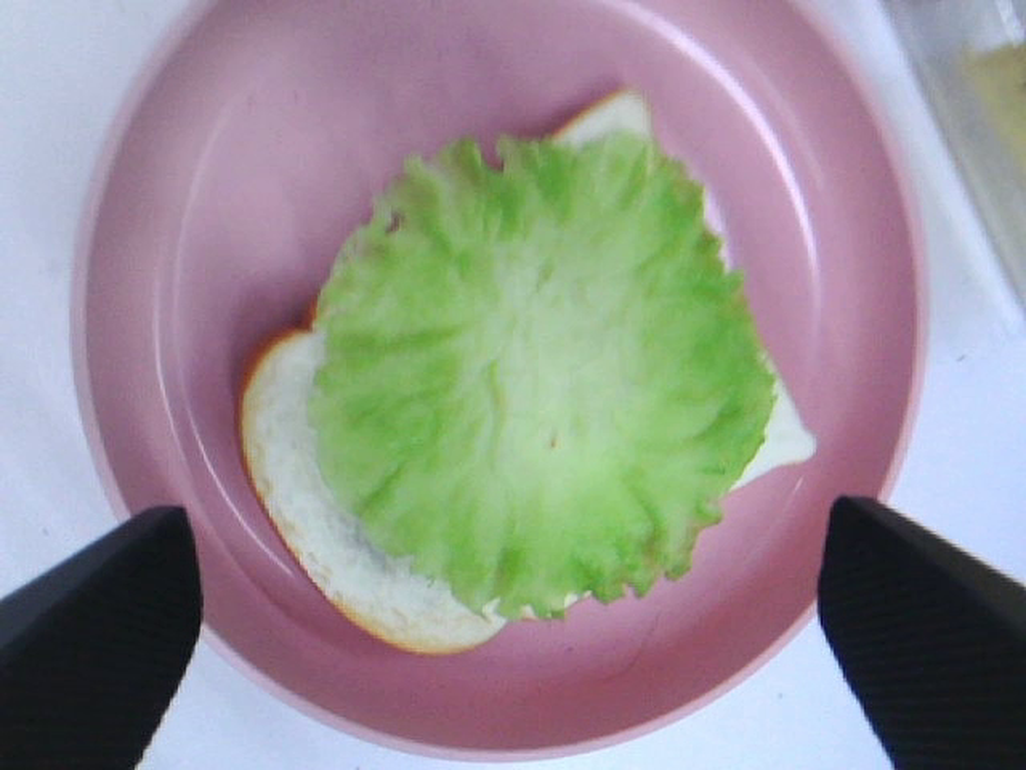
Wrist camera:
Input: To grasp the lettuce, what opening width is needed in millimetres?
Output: 115 millimetres
